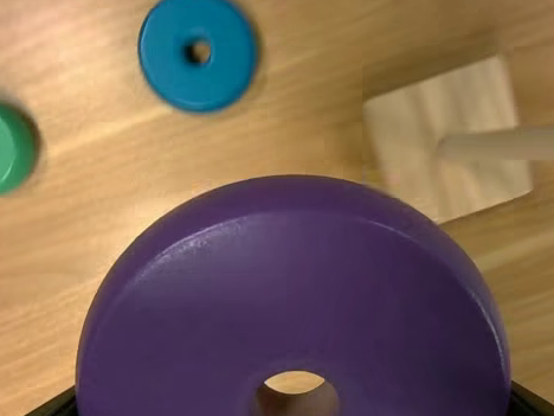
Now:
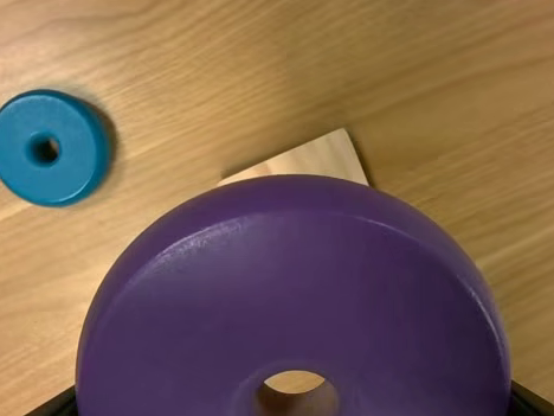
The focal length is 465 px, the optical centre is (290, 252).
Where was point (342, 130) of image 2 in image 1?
[498, 59]
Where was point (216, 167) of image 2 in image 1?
[360, 88]
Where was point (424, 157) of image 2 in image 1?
out of view
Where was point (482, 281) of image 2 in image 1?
on the gripper
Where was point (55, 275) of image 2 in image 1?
[182, 187]
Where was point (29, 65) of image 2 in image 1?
out of view
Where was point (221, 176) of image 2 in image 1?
[364, 98]
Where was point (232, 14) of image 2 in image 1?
out of view
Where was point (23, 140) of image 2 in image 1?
[176, 38]
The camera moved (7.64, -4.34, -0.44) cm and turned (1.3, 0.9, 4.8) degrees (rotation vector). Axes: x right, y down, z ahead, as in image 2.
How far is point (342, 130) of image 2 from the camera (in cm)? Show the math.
In image 1: (498, 59)
Lens distortion: small
With the camera's turn undone = (498, 59) rotated by (-1.3, -0.9, -4.8) degrees = (471, 56)
Disparity in x = 471 - 342 = 129 px
Pixels from centre = 471 - 290 = 181 px
Depth = (focal length * move right - pixels from centre * move ahead) / disparity = (465 * 7.64 - 181 * (-0.44)) / 129 = (3552.6 - (-79.64)) / 129 = 3632.24 / 129 = 28.2 cm
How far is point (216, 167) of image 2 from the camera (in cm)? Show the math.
In image 1: (360, 88)
Lens distortion: small
With the camera's turn undone = (360, 88) rotated by (-1.3, -0.9, -4.8) degrees = (339, 95)
Disparity in x = 339 - 216 = 123 px
Pixels from centre = 339 - 290 = 49 px
Depth = (focal length * move right - pixels from centre * move ahead) / disparity = (465 * 7.64 - 49 * (-0.44)) / 123 = (3552.6 - (-21.56)) / 123 = 3574.16 / 123 = 29.1 cm
